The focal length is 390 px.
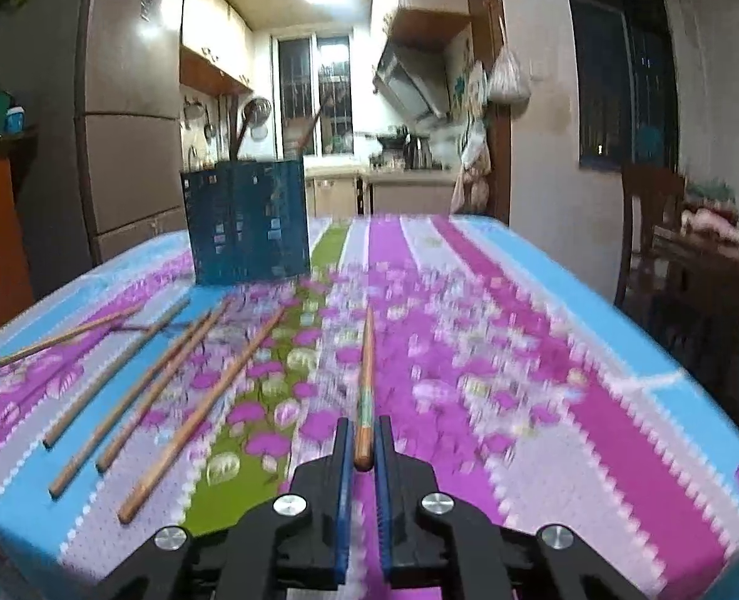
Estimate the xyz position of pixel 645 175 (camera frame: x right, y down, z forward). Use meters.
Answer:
(1.366, -0.660, 1.479)

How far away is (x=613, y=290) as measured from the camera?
1725mm

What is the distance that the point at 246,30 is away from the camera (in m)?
2.722

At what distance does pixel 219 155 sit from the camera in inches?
125.62

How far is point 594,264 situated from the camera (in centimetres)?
166.9

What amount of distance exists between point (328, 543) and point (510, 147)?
1667 millimetres

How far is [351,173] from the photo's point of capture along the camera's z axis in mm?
3129

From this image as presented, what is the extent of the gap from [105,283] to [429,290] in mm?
482

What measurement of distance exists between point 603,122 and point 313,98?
8.992 feet

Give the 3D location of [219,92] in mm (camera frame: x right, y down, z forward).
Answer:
(-1328, -1922, 2929)

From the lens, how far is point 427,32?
5.964ft

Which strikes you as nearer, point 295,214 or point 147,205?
point 295,214

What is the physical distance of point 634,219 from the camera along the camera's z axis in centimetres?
156.4

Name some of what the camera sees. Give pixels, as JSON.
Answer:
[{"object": "like stick", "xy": [366, 382]}]

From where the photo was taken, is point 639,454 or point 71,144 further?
point 71,144

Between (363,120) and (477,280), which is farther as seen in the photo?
(363,120)

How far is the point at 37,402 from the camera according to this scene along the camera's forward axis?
210mm

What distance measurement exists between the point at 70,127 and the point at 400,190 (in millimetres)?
1424
